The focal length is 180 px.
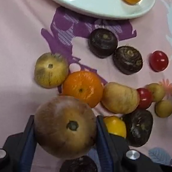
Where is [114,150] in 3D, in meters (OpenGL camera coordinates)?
(0.014, -0.031, -0.085)

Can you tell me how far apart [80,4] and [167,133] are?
0.24 metres

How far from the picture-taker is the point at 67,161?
0.605ft

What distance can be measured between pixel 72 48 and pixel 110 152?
0.601ft

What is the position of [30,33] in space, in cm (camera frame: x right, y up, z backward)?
(-7.2, 6.9, -22.7)

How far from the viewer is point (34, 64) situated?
0.22 metres

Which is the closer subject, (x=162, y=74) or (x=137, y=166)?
(x=137, y=166)

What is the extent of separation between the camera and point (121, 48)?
252 millimetres

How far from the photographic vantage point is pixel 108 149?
3.39 inches

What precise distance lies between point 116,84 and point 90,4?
14.8cm

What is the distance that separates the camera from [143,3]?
302mm

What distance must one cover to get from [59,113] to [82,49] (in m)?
0.16

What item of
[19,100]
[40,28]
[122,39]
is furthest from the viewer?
[122,39]

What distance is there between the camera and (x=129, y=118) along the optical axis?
213mm

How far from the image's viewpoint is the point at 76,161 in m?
0.18

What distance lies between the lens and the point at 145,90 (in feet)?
0.77

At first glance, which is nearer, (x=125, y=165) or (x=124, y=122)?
(x=125, y=165)
